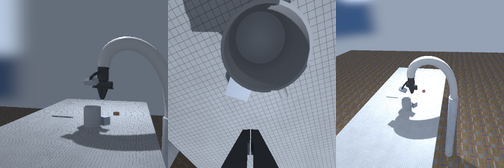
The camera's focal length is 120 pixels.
Depth of the mug near 267,46 from the viewer?
roughly 19.4 cm

Depth of the cube near 237,91 from the viewer?
roughly 19.3 cm

Depth of the spot at pixel 169,121 from the viewer?
roughly 27.3 cm

Depth of the spot at pixel 332,70 from the viewer?
roughly 21.8 cm

Depth of the spot at pixel 210,84 from the viewer?
roughly 23.1 cm

Depth of the spot at pixel 209,142 from the viewer?
roughly 30.5 cm

From this vantage point, how far off is the spot at pixel 192,43?
roughly 19.7 cm

